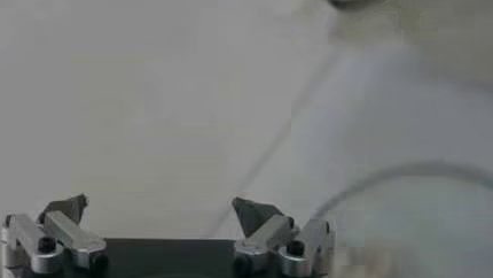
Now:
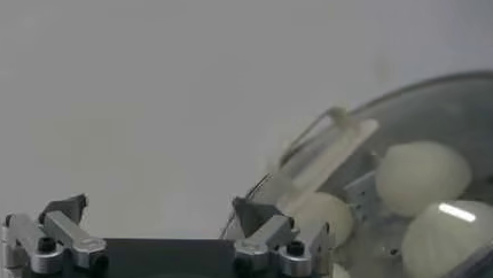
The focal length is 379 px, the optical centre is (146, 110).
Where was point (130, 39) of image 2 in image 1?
out of view
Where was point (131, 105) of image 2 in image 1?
out of view
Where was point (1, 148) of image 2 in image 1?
[50, 2]
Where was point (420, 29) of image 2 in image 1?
out of view
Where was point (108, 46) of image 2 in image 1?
out of view
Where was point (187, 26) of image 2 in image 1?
out of view
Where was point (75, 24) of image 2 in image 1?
out of view
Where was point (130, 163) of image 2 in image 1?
out of view
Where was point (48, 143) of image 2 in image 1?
out of view
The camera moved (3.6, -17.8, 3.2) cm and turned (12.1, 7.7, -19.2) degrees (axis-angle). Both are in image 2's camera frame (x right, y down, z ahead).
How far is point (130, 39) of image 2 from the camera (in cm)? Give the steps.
Same point in image 1: out of view, so can't triangulate
Depth ≈ 68.0 cm
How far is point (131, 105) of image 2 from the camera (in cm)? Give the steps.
Same point in image 1: out of view, so can't triangulate
Depth ≈ 67.2 cm
